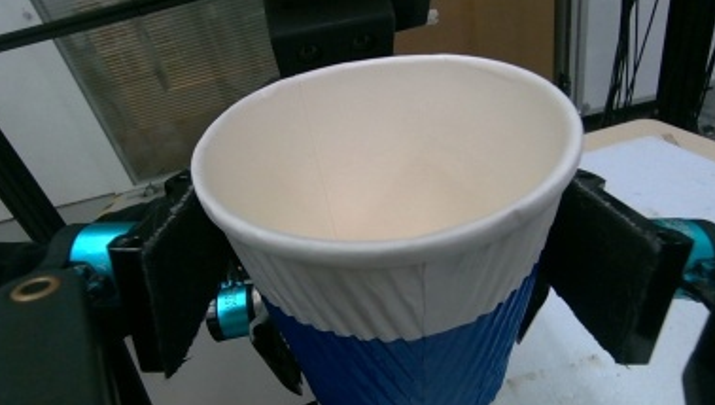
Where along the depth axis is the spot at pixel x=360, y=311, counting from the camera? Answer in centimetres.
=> approx. 7.1 centimeters
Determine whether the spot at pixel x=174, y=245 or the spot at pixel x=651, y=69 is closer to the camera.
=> the spot at pixel x=174, y=245
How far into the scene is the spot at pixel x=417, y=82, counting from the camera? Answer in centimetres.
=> approx. 10.2 centimeters
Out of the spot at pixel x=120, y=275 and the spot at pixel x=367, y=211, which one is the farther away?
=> the spot at pixel x=367, y=211
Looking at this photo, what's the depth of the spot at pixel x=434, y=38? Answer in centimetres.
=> approx. 187.3 centimeters
